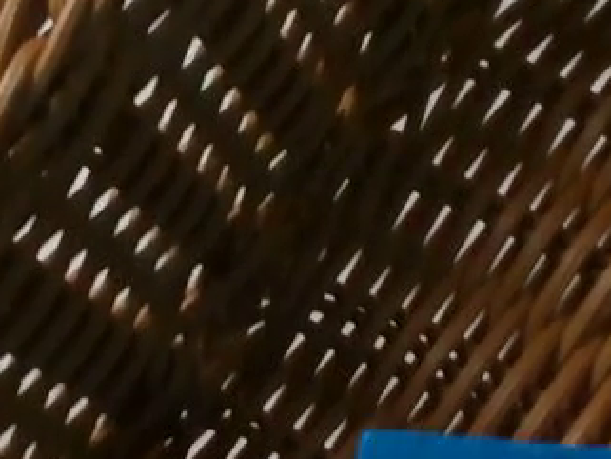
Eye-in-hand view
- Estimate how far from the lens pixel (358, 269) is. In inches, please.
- 9.0 in
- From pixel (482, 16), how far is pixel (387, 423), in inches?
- 3.3 in
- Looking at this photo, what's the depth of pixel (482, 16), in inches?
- 9.3 in
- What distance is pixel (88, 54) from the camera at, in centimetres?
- 15.8 cm
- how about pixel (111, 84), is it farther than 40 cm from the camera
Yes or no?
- no
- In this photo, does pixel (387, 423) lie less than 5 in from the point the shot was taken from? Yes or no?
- no
